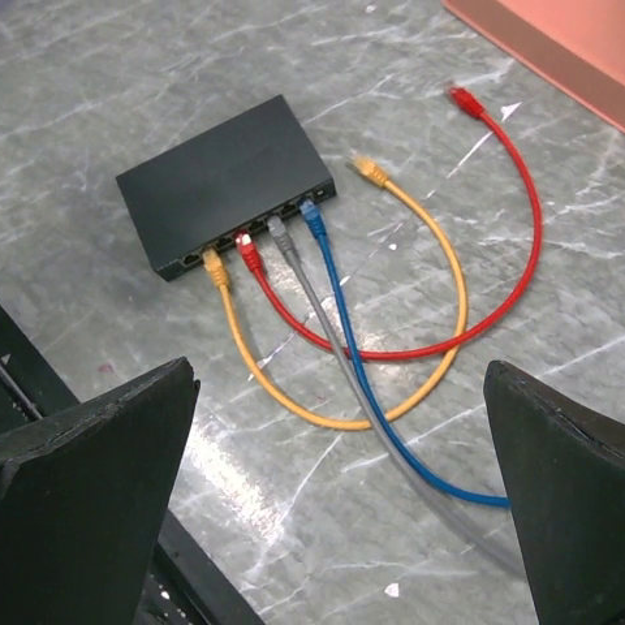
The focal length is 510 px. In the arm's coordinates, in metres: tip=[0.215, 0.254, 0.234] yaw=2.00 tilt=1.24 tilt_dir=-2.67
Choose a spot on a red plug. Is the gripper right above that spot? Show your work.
Red plug: pixel (464, 98)
Where the gripper would land: (390, 448)
Gap right in the image ≈ 0.069 m
Gap up in the image ≈ 0.288 m
Image right, in the arm's axes = (cos(yaw), sin(yaw)) = (cos(2.00), sin(2.00)) = (-0.416, 0.909)
Image up, in the arm's axes = (-sin(yaw), cos(yaw)) = (-0.909, -0.416)
Move = gap right × image right + gap up × image up = 0.069 × (-0.416, 0.909) + 0.288 × (-0.909, -0.416) = (-0.290, -0.057) m
Target = tip + move = (0.215, 0.254) + (-0.290, -0.057) = (-0.075, 0.197) m
Distance to move = √((-0.290)² + (-0.057)²) = 0.296 m
Lined up (within 0.02 m)? 0.296 ≥ 0.02, so no
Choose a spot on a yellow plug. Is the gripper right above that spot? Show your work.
Yellow plug: pixel (367, 168)
Where the gripper would land: (390, 448)
Gap right in the image ≈ -0.013 m
Gap up in the image ≈ 0.223 m
Image right, in the arm's axes = (cos(yaw), sin(yaw)) = (cos(2.00), sin(2.00)) = (-0.416, 0.909)
Image up, in the arm's axes = (-sin(yaw), cos(yaw)) = (-0.909, -0.416)
Move = gap right × image right + gap up × image up = -0.013 × (-0.416, 0.909) + 0.223 × (-0.909, -0.416) = (-0.197, -0.105) m
Target = tip + move = (0.215, 0.254) + (-0.197, -0.105) = (0.018, 0.149) m
Distance to move = √((-0.197)² + (-0.105)²) = 0.223 m
Lined up (within 0.02 m)? 0.223 ≥ 0.02, so no
